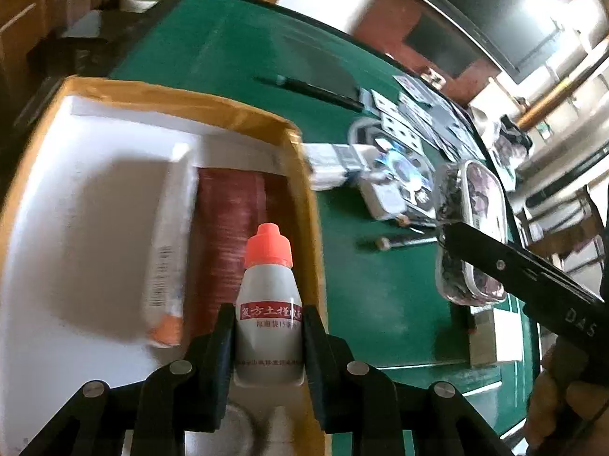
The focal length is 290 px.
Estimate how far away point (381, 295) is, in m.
0.274
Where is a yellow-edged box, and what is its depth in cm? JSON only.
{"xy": [298, 158], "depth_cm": 24.3}
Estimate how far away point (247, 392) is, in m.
0.186
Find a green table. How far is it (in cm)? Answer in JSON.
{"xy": [388, 295], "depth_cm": 27.7}
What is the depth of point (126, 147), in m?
0.221
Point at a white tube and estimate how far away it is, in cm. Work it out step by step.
Position in the image: (171, 243)
Endpoints: (151, 243), (188, 247)
Span in pixels = √((188 - 151)² + (247 - 243)²) = 37 px
Actual span ≈ 2.4 cm
Depth = focal length · actual span / span in pixels = 290 · 2.4 / 37 = 18.8 cm
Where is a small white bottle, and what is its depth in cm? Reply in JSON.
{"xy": [269, 305], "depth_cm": 10.5}
